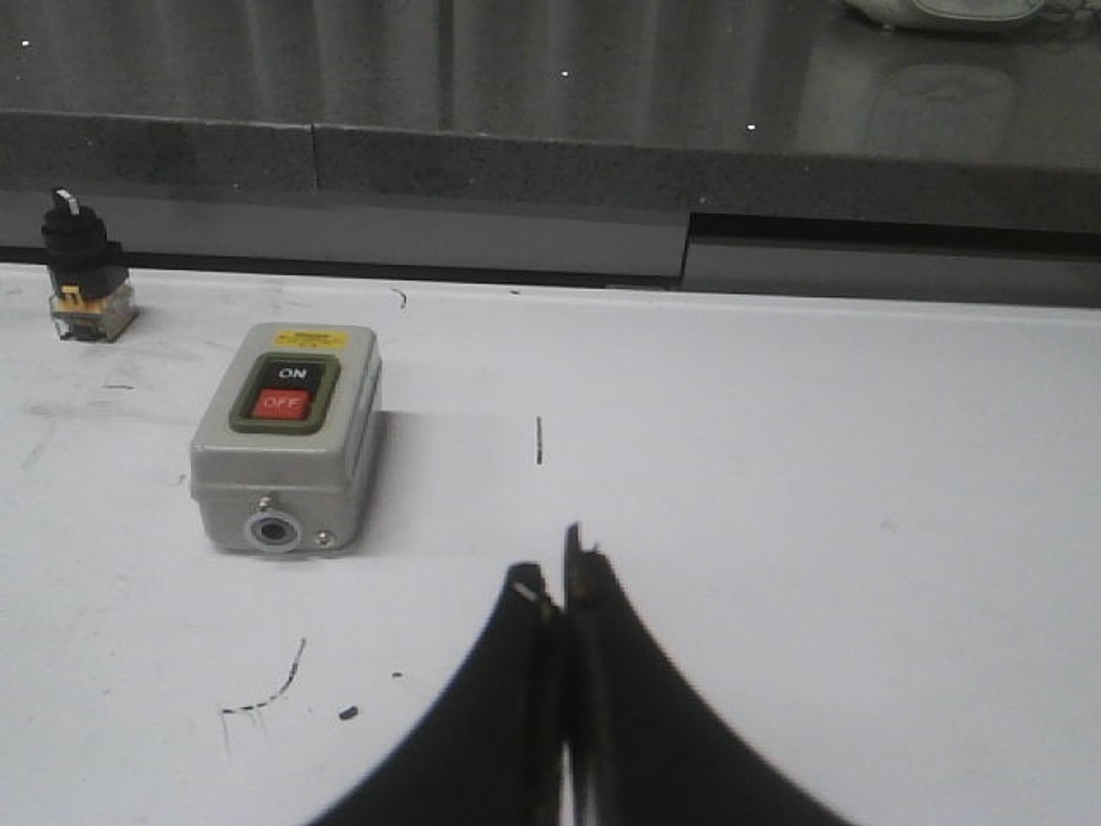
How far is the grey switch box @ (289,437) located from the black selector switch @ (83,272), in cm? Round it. 20
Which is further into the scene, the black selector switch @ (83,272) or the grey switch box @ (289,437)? black selector switch
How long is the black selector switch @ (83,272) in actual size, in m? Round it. 0.07
